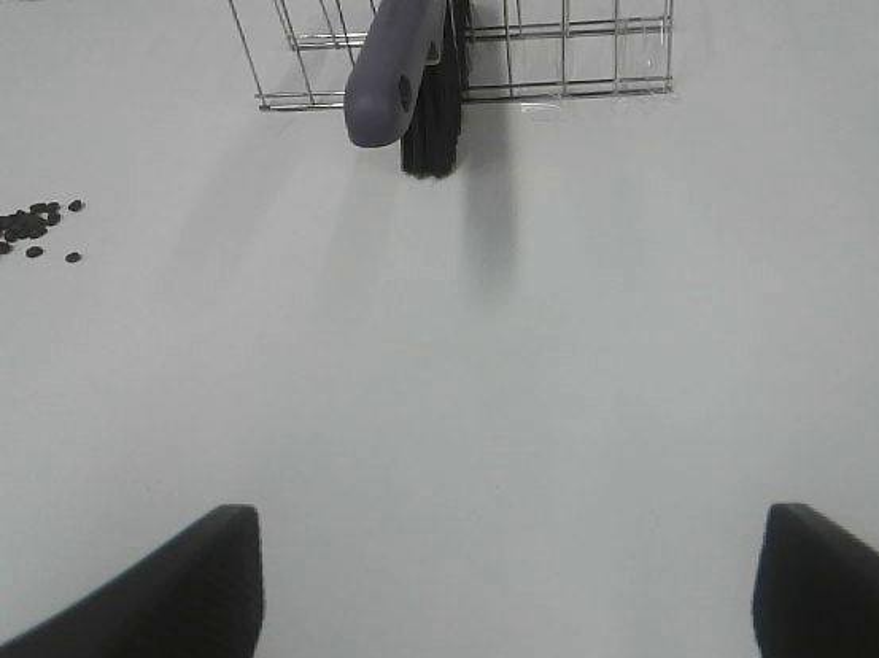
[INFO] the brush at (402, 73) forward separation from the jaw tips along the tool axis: 11.2 inches
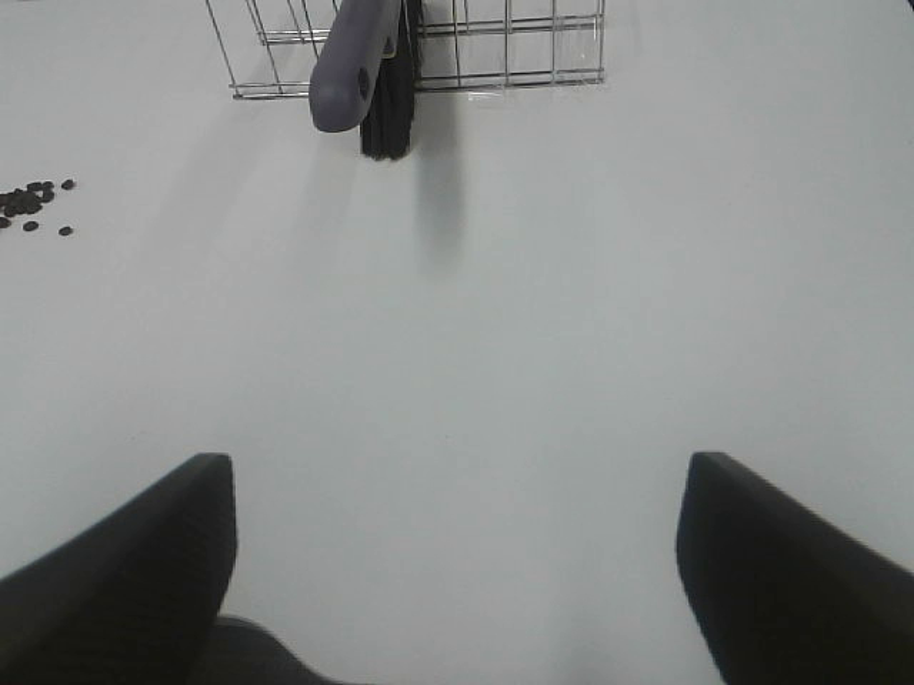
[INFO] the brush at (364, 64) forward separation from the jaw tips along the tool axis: 11.2 inches
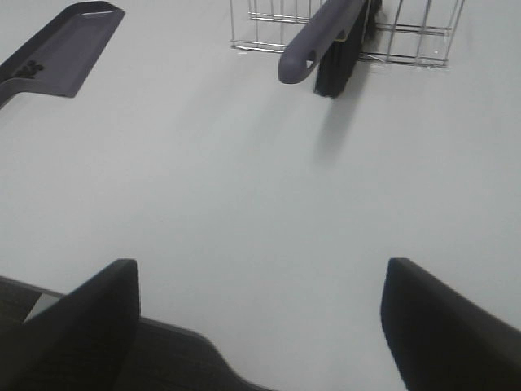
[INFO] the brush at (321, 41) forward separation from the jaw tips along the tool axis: 11.2 inches
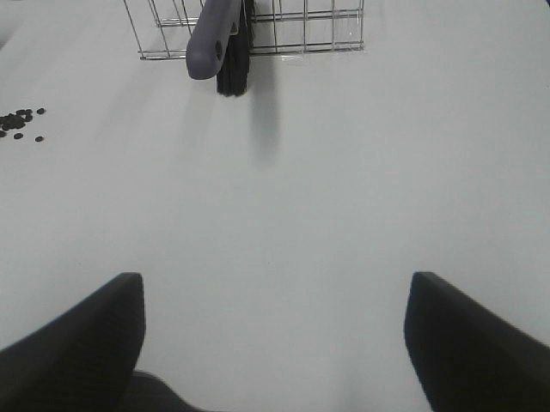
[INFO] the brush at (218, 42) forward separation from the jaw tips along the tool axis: 11.1 inches
